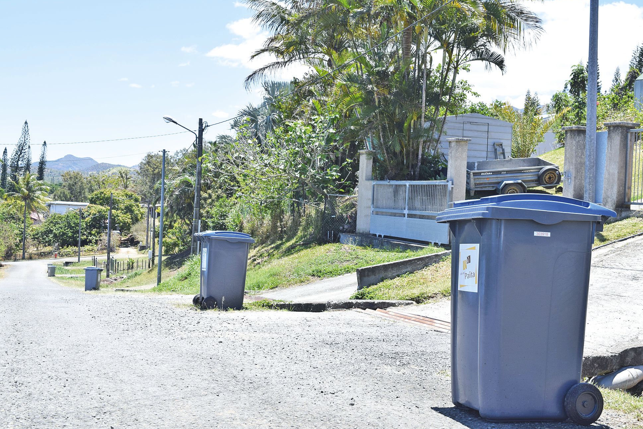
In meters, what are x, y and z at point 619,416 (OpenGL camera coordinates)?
(2.27, -1.54, -4.39)

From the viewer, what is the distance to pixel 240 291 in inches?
426

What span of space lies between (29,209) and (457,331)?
8617 cm

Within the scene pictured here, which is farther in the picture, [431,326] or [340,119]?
[340,119]

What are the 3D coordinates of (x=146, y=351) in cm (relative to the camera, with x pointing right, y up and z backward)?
(-187, -147, -617)

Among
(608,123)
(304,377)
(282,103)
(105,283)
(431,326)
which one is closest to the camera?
(304,377)

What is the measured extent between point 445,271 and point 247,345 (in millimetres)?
6086

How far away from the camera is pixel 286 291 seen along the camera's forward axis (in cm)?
1425

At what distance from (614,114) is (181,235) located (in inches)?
1264

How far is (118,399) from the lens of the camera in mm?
4337

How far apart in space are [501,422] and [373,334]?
343 cm

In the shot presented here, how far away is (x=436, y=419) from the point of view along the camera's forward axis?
411 centimetres

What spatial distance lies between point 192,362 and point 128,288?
25736 millimetres

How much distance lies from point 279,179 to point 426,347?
15.8 meters

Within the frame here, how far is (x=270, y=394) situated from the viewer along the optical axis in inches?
181

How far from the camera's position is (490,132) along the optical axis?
23.4 m

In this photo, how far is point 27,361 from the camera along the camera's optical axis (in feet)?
18.2

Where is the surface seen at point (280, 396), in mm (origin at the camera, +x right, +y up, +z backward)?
(-322, -1438, -4548)

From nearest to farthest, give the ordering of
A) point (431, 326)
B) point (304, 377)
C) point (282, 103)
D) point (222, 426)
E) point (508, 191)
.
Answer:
point (222, 426) → point (304, 377) → point (431, 326) → point (508, 191) → point (282, 103)

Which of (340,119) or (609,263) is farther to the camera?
(340,119)

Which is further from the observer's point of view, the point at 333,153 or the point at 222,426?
the point at 333,153

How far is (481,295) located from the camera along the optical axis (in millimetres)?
4172

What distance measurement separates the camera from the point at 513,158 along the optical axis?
1025 inches
